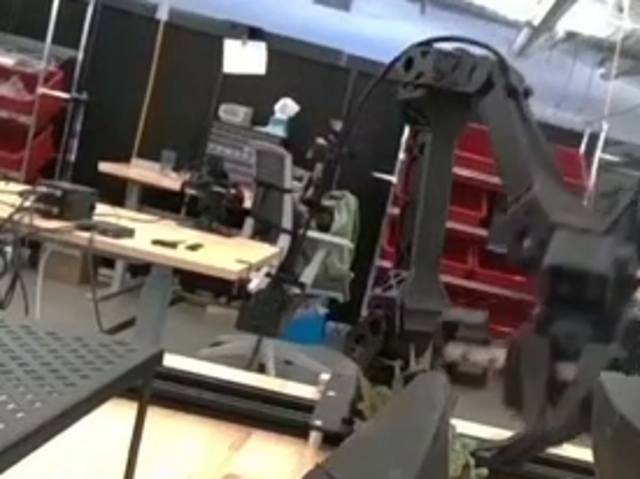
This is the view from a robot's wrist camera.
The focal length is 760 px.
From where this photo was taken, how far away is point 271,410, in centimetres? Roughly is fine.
About 81 centimetres from the camera.
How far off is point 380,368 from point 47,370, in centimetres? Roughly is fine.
About 40 centimetres apart.
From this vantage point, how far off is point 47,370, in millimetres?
It's about 428 millimetres away.
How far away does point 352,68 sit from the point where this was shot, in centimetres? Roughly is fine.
Roughly 446 centimetres.
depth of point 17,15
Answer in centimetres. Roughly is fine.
It's roughly 447 centimetres from the lens.
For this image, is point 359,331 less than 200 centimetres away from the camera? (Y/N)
Y.
